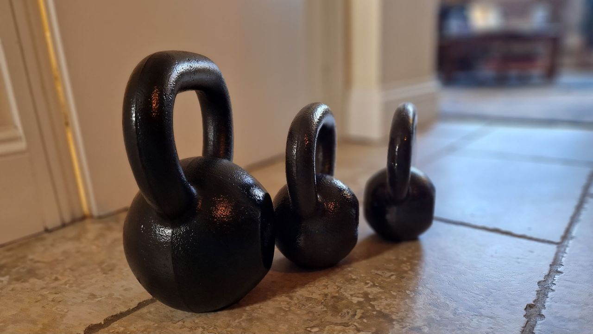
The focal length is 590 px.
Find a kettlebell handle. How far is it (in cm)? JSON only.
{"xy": [159, 125], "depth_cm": 47.1}
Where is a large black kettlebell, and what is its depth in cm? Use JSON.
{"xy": [191, 195], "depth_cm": 50.4}
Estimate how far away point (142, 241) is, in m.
0.514
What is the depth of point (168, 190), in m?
0.483
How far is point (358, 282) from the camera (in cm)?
60.2
